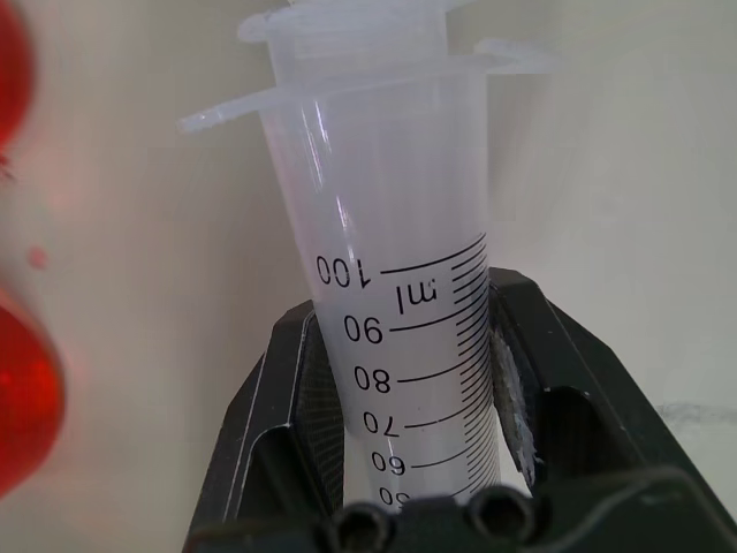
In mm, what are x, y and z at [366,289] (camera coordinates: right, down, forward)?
(1, 2, 69)

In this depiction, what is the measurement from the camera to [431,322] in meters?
0.071

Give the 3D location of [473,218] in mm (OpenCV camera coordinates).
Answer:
(17, -9, 71)

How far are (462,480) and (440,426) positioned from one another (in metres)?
0.016

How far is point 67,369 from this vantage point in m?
0.150

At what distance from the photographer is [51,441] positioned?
0.513 ft

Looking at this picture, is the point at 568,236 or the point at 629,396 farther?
the point at 568,236

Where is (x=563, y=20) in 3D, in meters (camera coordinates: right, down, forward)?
(0.043, -0.055, 0.096)

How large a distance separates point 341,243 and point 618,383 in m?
0.043

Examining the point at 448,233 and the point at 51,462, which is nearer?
the point at 448,233

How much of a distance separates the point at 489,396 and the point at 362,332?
30 millimetres

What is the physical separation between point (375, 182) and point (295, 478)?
4.3 centimetres

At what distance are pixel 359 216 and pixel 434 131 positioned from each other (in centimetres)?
1.6

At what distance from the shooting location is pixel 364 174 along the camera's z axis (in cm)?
6.4

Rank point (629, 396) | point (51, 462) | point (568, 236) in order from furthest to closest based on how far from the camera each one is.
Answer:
1. point (51, 462)
2. point (568, 236)
3. point (629, 396)

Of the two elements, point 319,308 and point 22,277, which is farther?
point 22,277

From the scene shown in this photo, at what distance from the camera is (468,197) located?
6.9 cm

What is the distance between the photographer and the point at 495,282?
7.9 cm

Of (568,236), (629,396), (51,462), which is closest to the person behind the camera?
(629,396)

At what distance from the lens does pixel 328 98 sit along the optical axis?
0.207ft

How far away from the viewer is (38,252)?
14.1cm

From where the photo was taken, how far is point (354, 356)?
2.98 inches
